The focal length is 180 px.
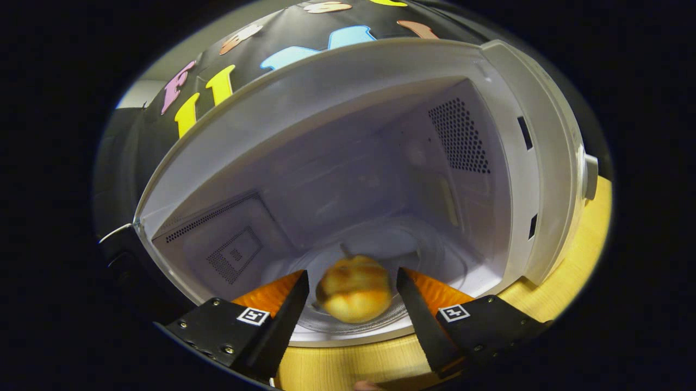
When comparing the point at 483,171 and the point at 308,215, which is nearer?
the point at 483,171

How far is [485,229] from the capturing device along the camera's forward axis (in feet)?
0.375

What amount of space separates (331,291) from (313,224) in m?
0.213

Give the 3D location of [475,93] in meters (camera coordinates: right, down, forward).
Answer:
(0.067, -0.069, 0.061)

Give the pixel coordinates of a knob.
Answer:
(592,176)

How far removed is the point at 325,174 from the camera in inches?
11.39

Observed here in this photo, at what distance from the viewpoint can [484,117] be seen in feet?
0.224

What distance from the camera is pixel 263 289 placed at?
0.101 metres

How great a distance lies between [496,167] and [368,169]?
0.721 feet

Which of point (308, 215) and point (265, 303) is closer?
point (265, 303)

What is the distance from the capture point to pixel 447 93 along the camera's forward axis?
0.083 metres

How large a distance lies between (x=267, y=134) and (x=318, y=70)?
38mm

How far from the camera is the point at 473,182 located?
11.1 centimetres

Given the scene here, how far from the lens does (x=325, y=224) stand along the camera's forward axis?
0.327m

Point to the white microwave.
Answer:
[348, 70]

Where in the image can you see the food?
(354,290)

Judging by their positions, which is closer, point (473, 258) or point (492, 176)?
point (492, 176)

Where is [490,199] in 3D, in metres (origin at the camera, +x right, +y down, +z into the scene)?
(0.096, -0.003, 0.098)

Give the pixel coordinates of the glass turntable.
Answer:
(429, 256)

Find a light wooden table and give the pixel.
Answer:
[571,272]

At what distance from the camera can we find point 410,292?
104mm

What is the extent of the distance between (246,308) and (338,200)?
25.5 cm
